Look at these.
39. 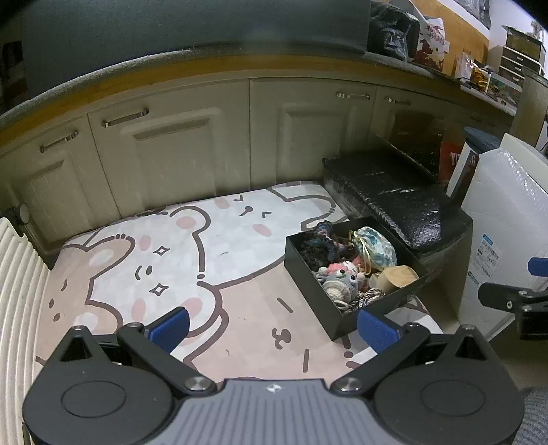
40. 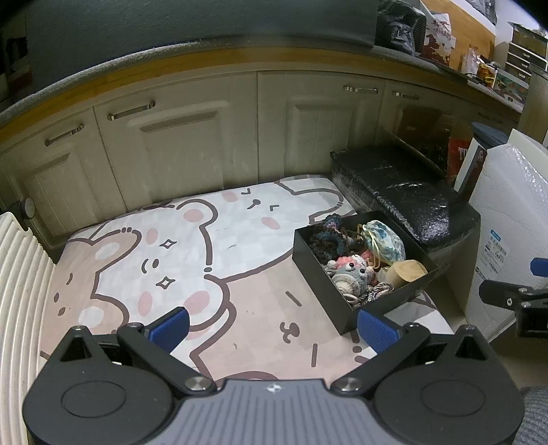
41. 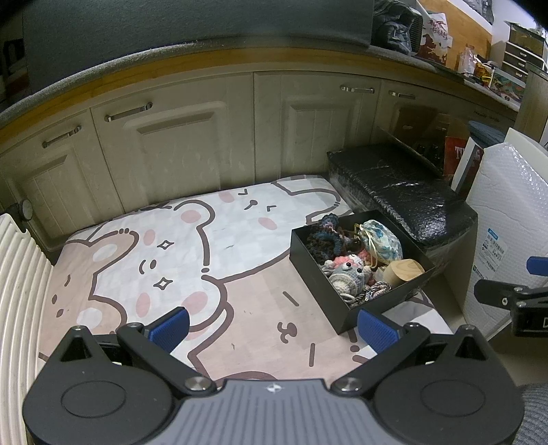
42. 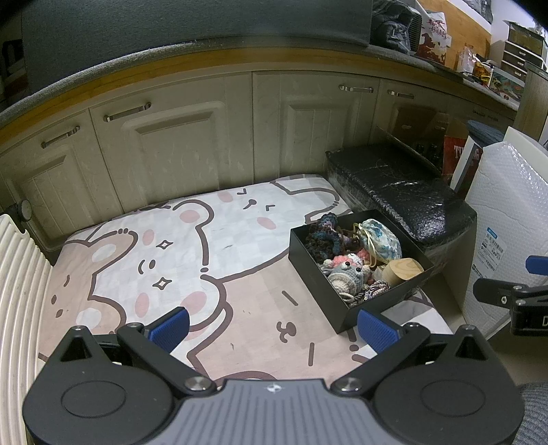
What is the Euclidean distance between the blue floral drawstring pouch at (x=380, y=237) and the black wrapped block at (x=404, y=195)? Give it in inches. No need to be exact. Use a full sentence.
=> The direct distance between the blue floral drawstring pouch at (x=380, y=237) and the black wrapped block at (x=404, y=195) works out to 7 inches.
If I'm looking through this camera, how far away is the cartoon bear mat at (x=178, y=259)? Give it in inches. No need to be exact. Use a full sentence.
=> The camera is separated from the cartoon bear mat at (x=178, y=259) by 18 inches.
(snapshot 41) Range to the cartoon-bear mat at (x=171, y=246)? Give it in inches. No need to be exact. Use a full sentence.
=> The z-distance from the camera to the cartoon-bear mat at (x=171, y=246) is 19 inches.
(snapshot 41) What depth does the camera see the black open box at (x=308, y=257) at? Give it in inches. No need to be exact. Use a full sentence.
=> The black open box at (x=308, y=257) has a depth from the camera of 15 inches.
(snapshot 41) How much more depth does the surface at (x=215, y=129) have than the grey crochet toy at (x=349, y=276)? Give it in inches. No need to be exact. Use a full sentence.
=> The difference in camera distance, the surface at (x=215, y=129) minus the grey crochet toy at (x=349, y=276), is 6 inches.
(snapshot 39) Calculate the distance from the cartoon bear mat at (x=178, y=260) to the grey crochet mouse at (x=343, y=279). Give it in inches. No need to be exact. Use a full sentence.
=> A string stretched from the cartoon bear mat at (x=178, y=260) to the grey crochet mouse at (x=343, y=279) would measure 12 inches.
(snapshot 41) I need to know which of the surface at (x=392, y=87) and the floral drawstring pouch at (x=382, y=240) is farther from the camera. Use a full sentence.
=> Between the surface at (x=392, y=87) and the floral drawstring pouch at (x=382, y=240), the more distant from the lens is the surface at (x=392, y=87).
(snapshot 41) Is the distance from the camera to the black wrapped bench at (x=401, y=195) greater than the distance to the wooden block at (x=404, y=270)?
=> Yes
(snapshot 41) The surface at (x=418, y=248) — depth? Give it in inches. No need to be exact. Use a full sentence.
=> From where the picture was taken, the surface at (x=418, y=248) is about 16 inches away.
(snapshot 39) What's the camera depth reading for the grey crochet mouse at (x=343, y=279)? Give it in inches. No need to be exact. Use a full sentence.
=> Measured from the camera, the grey crochet mouse at (x=343, y=279) is 14 inches away.
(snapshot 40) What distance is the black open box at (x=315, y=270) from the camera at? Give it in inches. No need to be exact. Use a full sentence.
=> By my estimate, the black open box at (x=315, y=270) is 15 inches from the camera.
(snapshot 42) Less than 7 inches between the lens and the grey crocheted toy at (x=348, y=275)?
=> No
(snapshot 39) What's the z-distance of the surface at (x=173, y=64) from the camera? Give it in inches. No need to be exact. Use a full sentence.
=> The surface at (x=173, y=64) appears at a camera distance of 13 inches.
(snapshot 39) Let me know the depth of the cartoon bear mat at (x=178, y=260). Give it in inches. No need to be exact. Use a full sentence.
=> The z-distance from the camera to the cartoon bear mat at (x=178, y=260) is 18 inches.
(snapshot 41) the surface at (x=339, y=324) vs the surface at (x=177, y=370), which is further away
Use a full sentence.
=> Of the surface at (x=339, y=324) and the surface at (x=177, y=370), the one sitting further away is the surface at (x=339, y=324).
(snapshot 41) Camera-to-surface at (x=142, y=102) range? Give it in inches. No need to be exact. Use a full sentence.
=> The surface at (x=142, y=102) is at a depth of 16 inches.
